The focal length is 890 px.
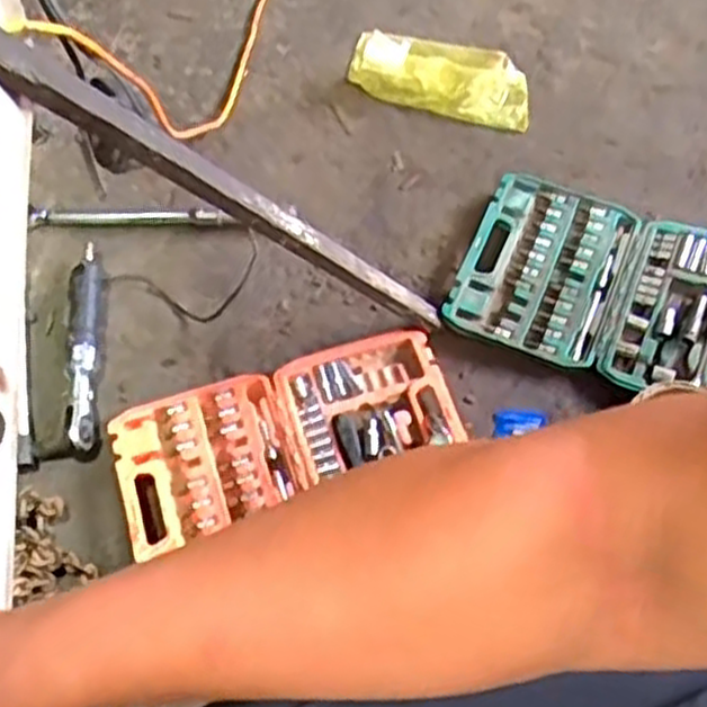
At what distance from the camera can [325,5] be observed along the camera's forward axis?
1390mm

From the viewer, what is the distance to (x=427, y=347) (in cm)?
109.7

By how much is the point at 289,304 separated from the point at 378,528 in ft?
2.835

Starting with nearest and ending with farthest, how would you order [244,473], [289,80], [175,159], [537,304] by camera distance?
[175,159], [244,473], [537,304], [289,80]

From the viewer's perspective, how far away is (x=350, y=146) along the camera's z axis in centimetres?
124.5

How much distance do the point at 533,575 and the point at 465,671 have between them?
0.051 metres

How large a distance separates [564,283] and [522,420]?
199 millimetres

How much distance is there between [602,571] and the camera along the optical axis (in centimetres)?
30.3

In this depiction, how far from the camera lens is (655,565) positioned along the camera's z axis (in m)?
0.291

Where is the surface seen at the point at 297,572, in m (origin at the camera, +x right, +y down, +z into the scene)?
(-0.020, 0.080, 0.327)

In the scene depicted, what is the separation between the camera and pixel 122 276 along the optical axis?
3.829 ft

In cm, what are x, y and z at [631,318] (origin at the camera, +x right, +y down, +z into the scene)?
(34.3, -4.4, 109.2)

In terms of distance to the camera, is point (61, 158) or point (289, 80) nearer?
point (61, 158)

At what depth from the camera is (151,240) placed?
1208mm

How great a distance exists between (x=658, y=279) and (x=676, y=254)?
0.040m

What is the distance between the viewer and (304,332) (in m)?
1.166

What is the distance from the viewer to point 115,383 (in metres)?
1.095

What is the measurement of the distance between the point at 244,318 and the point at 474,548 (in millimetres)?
880

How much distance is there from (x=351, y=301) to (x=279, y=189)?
228 mm

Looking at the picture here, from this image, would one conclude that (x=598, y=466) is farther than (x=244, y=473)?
No

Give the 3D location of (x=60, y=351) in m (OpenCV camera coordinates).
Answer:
(-0.354, -0.002, 1.098)

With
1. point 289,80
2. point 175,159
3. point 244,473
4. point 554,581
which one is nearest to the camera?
point 554,581

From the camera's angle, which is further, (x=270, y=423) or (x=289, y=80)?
(x=289, y=80)
